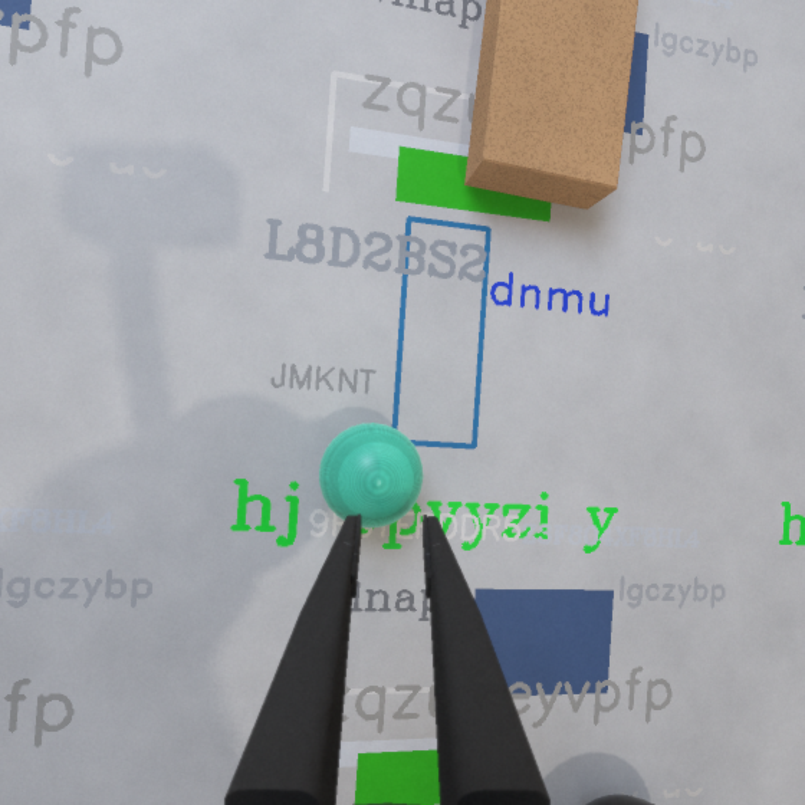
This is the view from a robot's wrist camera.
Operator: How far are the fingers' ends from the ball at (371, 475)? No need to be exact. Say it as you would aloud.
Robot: five centimetres
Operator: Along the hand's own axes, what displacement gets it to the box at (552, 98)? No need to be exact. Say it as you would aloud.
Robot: right seven centimetres, up eleven centimetres, forward fourteen centimetres
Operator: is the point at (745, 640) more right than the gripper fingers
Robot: yes
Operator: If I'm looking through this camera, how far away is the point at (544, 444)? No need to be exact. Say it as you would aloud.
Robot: twenty-six centimetres
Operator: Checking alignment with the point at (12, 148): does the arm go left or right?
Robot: left
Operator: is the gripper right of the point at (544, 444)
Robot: no
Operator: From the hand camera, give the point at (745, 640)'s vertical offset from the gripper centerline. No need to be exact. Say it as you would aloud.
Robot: down fourteen centimetres
